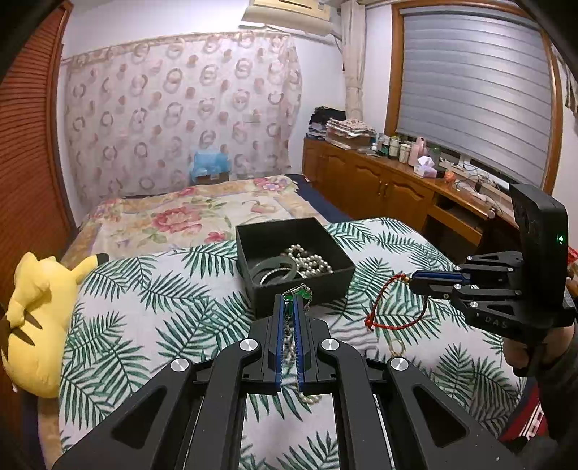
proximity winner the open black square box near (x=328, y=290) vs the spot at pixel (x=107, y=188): The open black square box near (x=328, y=290)
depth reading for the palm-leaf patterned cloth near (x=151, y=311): 24.3 centimeters
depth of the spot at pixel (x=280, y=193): 135.7 centimeters
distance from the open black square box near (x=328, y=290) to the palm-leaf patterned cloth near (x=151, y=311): 23.3 centimeters
